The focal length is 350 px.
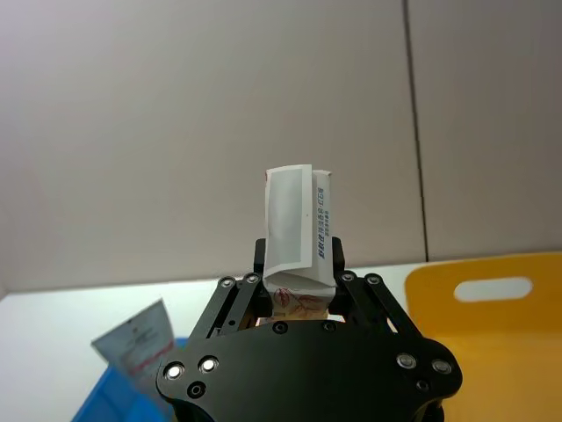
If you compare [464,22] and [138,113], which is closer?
[464,22]

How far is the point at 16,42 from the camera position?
494 mm

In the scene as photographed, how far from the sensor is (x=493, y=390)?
1.186 ft

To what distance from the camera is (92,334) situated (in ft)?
2.039

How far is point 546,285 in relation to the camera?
37.5 cm

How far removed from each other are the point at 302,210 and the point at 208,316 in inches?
2.38

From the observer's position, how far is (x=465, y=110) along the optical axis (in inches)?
15.91

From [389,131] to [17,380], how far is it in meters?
0.694

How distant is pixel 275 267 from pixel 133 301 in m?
0.629

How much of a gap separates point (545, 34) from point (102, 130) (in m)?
0.583

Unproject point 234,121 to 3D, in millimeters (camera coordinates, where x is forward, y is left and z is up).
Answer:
(476, 67, 121)

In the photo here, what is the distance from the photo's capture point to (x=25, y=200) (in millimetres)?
645

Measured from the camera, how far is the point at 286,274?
0.149 metres

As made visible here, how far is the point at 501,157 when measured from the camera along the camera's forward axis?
0.420m

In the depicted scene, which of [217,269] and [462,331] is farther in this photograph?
[217,269]

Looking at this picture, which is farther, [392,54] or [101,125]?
[101,125]

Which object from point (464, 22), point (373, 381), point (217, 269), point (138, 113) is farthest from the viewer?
point (217, 269)

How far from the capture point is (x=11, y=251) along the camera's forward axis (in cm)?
73.7

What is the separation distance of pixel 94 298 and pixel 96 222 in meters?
0.185

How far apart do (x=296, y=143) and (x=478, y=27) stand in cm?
24.2

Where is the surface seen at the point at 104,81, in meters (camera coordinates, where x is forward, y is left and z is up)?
(0.489, 0.254, 0.183)

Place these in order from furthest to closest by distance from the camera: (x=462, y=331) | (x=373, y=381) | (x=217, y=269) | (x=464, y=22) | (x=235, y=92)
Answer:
1. (x=217, y=269)
2. (x=235, y=92)
3. (x=462, y=331)
4. (x=464, y=22)
5. (x=373, y=381)

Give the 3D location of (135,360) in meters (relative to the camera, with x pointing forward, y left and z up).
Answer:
(0.341, 0.146, -0.151)
